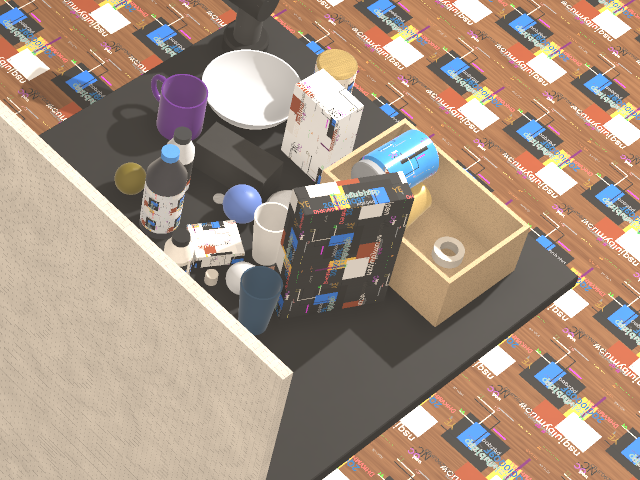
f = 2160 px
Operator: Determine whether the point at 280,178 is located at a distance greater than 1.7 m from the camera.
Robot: Yep.
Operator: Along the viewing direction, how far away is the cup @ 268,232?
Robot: Close to 3.56 m.
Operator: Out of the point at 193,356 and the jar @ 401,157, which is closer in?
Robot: The point at 193,356 is nearer.
